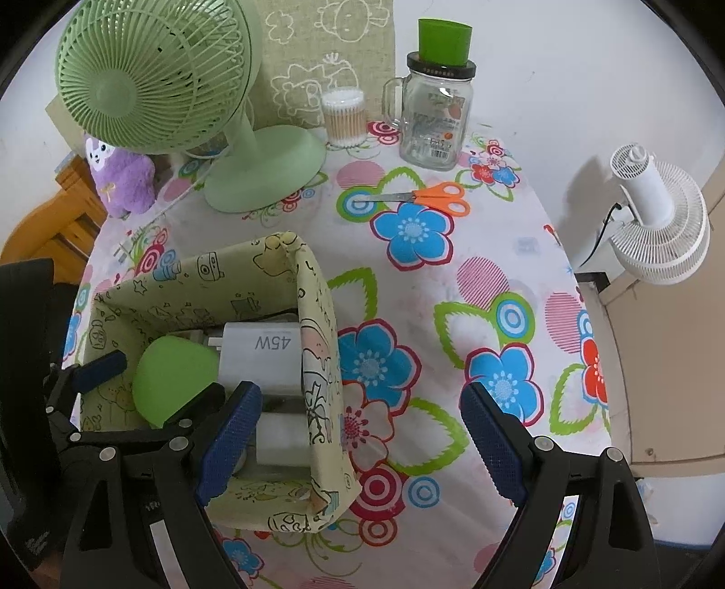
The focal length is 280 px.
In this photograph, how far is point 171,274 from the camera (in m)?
0.153

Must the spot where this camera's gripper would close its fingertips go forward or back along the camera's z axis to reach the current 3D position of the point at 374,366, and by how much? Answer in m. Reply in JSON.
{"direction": "forward", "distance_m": 0.091}

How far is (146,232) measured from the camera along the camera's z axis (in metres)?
0.311

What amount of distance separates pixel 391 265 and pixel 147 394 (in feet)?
0.782

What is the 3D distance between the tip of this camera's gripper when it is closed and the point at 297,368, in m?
0.049

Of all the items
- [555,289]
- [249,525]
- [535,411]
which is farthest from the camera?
[555,289]

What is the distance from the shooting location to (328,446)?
113 millimetres

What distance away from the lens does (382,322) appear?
0.768 feet

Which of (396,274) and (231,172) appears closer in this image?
(396,274)

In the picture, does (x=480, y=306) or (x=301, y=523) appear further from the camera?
(x=480, y=306)

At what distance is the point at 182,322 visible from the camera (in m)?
0.201

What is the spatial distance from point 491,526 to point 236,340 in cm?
24.4

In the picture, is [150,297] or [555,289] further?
[555,289]

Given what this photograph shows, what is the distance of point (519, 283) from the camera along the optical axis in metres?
0.240

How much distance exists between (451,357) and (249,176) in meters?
0.302

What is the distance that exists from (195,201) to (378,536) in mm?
436

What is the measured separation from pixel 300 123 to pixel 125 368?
40.5cm

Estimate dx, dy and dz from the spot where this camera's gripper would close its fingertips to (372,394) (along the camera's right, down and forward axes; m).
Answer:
(0.008, 0.029, 0.082)

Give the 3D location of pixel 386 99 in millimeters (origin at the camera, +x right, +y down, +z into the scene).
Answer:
(31, -256, 268)

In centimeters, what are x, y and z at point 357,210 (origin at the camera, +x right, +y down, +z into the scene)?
(-0.3, -10.7, 28.5)

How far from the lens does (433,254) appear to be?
0.257 metres

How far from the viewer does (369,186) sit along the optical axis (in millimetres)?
298

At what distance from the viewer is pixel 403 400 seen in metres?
0.208

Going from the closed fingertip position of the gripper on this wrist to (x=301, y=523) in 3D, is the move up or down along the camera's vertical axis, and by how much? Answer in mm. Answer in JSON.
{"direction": "down", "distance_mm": 57}

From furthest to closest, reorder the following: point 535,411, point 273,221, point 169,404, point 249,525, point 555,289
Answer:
point 273,221 > point 555,289 > point 535,411 > point 169,404 > point 249,525

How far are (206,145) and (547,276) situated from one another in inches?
20.60

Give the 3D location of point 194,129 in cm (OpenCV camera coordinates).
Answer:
(-14.3, -15.5, 17.1)
